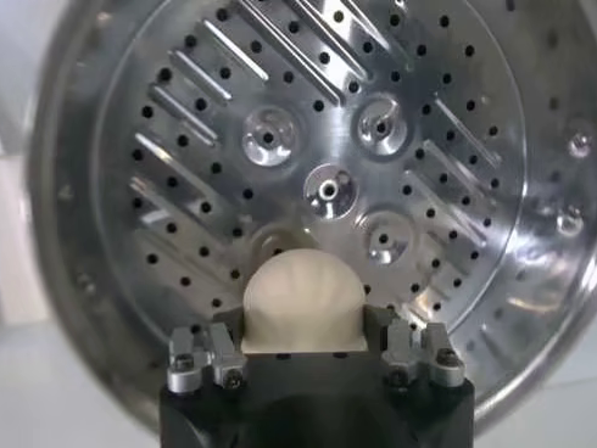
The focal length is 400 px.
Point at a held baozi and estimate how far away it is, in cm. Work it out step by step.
Position in the image: (303, 298)
Edge pixels: (243, 301), (365, 299)
Size in pixels = sqrt((365 - 243)^2 + (301 - 299)^2) = 122 px
Actual size ≈ 7.1 cm
Depth = focal length * actual size / size in pixels = 400 * 7.1 / 122 = 23.3 cm
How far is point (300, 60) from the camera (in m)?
0.237
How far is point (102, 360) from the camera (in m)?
0.188
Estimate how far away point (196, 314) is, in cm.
25.9
